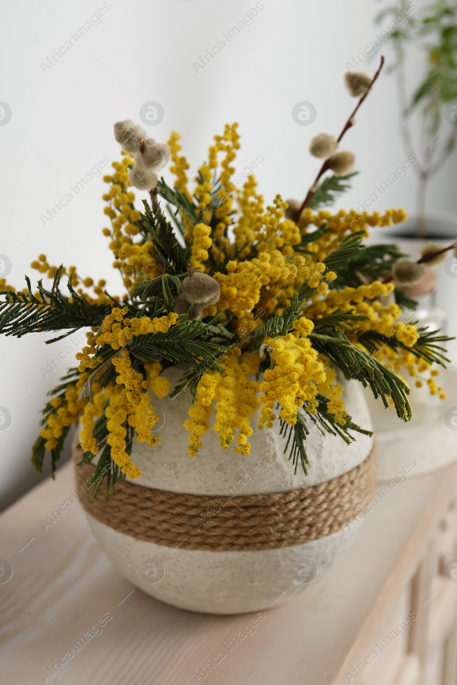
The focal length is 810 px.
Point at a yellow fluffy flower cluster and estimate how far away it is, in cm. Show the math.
Pixel: (124, 410)
Edges: (113, 459), (147, 365)
Size in the image = sqrt((147 - 113)**2 + (459 - 365)**2) = 100 px
Real size ~ 5.4 cm
Distance = focal length * real size / size in the image = 810 * 5.4 / 100 = 43.7 cm
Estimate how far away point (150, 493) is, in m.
0.464
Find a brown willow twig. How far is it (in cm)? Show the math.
Pixel: (327, 161)
Edges: (295, 221), (383, 55)
Size in the image = sqrt((383 - 295)**2 + (221 - 55)**2) = 188 px
Real size ~ 11.9 cm
Distance = focal length * real size / size in the image = 810 * 11.9 / 188 = 51.3 cm
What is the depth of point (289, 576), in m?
0.478
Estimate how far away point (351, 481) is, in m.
0.486
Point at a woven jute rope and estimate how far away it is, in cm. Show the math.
Pixel: (234, 512)
Edges: (88, 512), (369, 500)
Size in the image = sqrt((369 - 88)**2 + (512 - 500)**2) = 281 px
Real size ~ 16.3 cm
Distance = focal length * real size / size in the image = 810 * 16.3 / 281 = 47.0 cm
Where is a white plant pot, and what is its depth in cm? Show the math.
Pixel: (223, 479)
Edges: (124, 576), (369, 426)
Size in the image = sqrt((369 - 124)**2 + (576 - 426)**2) = 287 px
Real size ~ 16.7 cm
Distance = focal length * real size / size in the image = 810 * 16.7 / 287 = 47.1 cm
